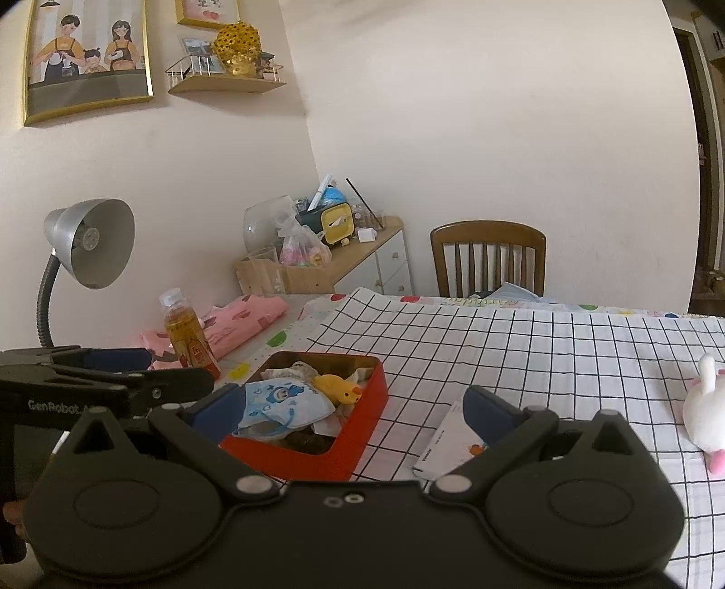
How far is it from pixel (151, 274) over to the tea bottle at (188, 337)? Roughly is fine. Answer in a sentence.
They're about 356 mm apart.
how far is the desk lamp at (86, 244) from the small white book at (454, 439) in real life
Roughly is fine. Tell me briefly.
Looks like 568 mm.
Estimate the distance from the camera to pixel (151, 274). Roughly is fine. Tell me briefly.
About 762 mm from the camera.
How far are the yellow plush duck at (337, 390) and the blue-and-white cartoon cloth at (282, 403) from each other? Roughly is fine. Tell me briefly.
About 66 mm.
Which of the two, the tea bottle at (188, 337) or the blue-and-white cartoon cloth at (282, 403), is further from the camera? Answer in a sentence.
It's the tea bottle.
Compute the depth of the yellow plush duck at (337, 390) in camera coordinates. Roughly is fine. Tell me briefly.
About 392 mm from the camera.
